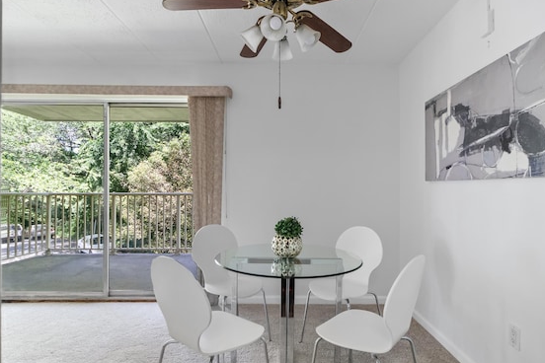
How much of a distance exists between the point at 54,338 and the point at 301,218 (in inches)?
94.8

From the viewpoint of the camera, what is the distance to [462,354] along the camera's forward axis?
223 centimetres

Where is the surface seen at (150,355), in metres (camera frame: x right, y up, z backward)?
(-0.90, -1.29, -2.47)

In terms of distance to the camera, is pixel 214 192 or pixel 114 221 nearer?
pixel 214 192

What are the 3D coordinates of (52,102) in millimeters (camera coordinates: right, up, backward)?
(-2421, 879, -3763)

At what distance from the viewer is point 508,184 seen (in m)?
1.76

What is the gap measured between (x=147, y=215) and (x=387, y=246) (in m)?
3.55

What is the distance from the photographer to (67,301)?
366cm

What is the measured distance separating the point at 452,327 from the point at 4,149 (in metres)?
4.79

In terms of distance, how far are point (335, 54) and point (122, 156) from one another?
3.01m

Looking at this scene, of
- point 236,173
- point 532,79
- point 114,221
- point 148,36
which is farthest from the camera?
point 114,221

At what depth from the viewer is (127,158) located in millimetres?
4534

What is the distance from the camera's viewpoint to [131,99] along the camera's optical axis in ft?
12.3

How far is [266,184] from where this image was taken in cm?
359

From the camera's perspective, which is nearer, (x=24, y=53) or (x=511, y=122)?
(x=511, y=122)

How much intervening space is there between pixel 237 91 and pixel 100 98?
152 cm

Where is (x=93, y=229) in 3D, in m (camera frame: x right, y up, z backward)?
(-2.18, -0.59, -4.14)

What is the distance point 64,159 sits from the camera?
3916mm

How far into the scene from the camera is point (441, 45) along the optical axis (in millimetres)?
2540

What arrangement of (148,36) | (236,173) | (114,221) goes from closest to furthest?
(148,36) → (236,173) → (114,221)

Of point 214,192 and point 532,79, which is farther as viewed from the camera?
point 214,192

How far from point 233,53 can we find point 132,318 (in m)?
2.75

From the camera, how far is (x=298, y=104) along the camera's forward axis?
3.57 m
